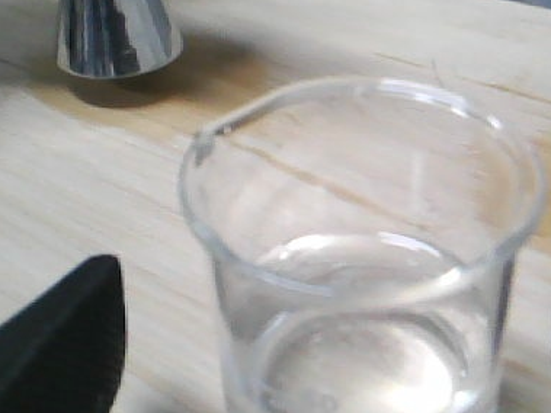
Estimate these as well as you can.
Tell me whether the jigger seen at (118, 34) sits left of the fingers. yes
